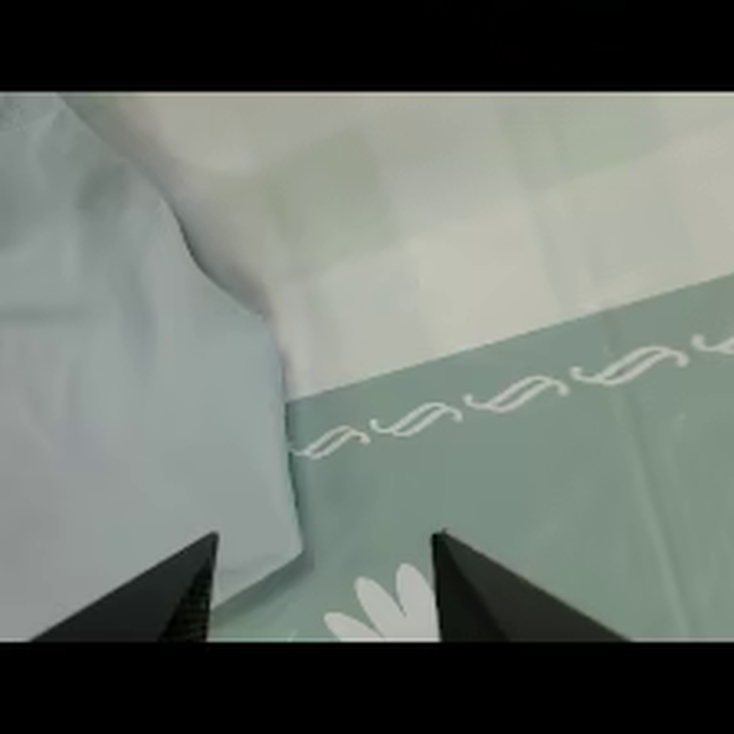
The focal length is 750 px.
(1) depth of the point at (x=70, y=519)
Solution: 34.8 centimeters.
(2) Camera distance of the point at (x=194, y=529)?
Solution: 32.7 centimeters.
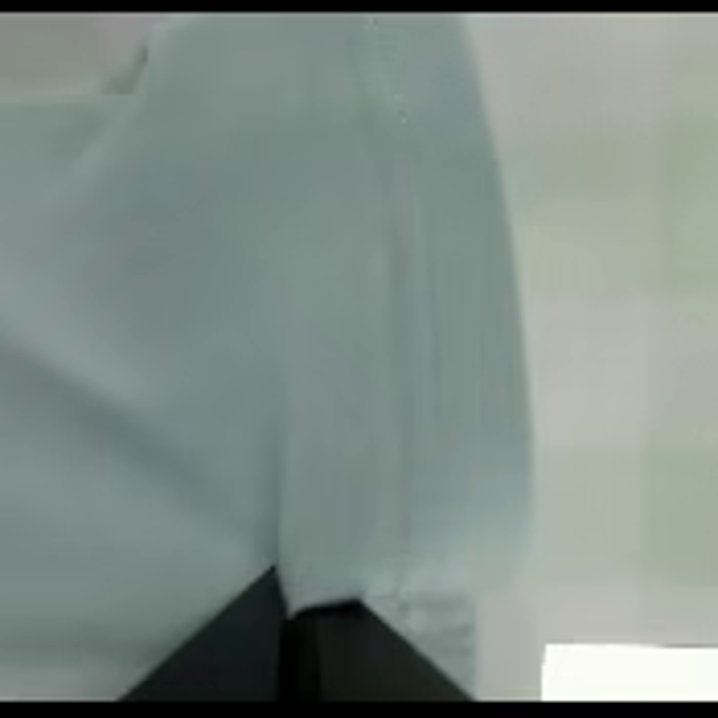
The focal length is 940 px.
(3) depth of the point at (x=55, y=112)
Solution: 23.1 centimeters.
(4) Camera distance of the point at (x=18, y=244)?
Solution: 23.4 centimeters.
